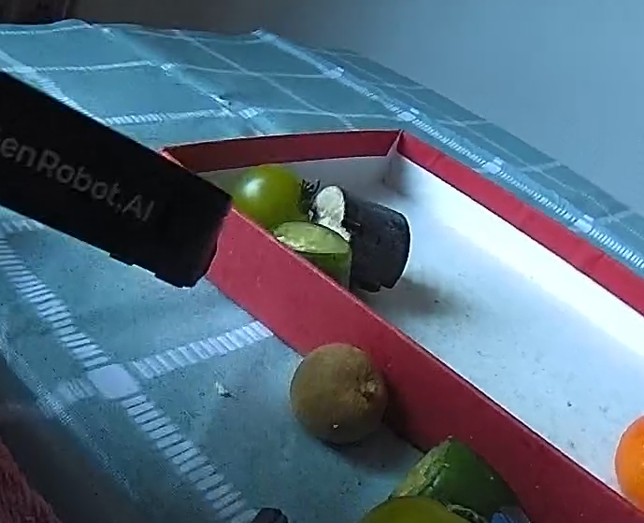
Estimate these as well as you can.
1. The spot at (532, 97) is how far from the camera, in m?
The camera is 0.864 meters from the spot at (532, 97).
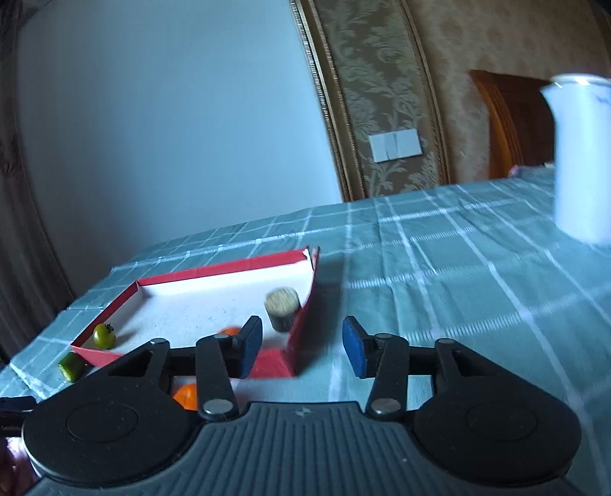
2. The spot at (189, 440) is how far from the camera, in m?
The camera is 0.045 meters from the spot at (189, 440).
